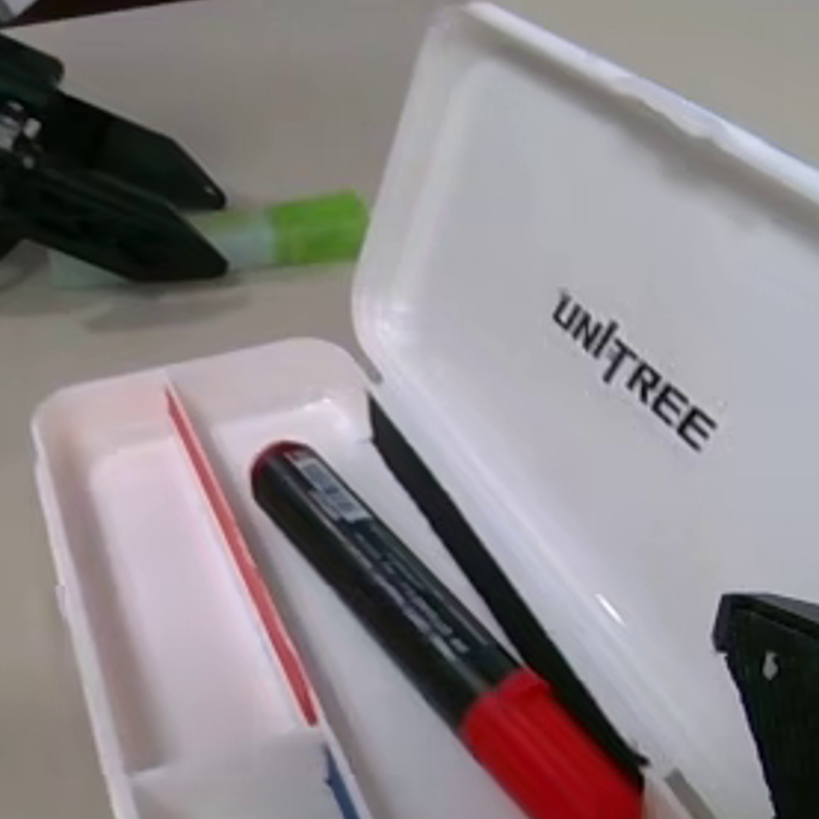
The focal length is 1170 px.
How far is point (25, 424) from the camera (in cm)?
31.7
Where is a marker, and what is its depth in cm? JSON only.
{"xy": [580, 796], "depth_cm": 18.8}
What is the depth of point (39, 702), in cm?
23.6
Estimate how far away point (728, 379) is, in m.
0.18
